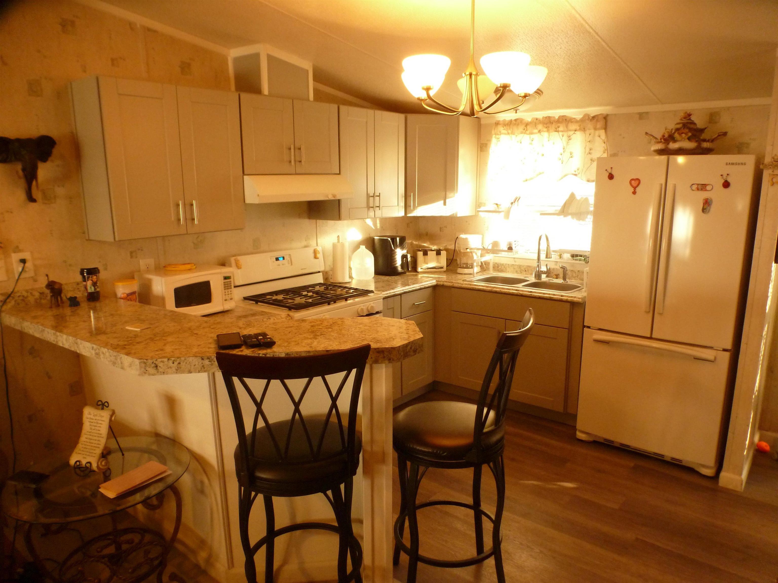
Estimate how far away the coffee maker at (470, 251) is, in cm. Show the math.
Edges: (469, 234), (468, 273)
Actual size ≈ 32.0 cm
Apparent size = √((469 - 468)² + (273 - 234)²) = 39 px
Focal length ≈ 540 px
Depth = focal length · actual size / apparent size = 540 · 32.0 / 39 = 443.1 cm
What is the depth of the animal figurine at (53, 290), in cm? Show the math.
Edges: (46, 274), (59, 306)
Actual size ≈ 16.9 cm
Apparent size = √((59 - 46)² + (306 - 274)²) = 35 px
Depth = focal length · actual size / apparent size = 540 · 16.9 / 35 = 260.7 cm
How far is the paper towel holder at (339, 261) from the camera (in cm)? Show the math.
Edges: (339, 235), (339, 282)
Actual size ≈ 34.9 cm
Apparent size = 282 - 235 = 47 px
Depth = focal length · actual size / apparent size = 540 · 34.9 / 47 = 401.0 cm
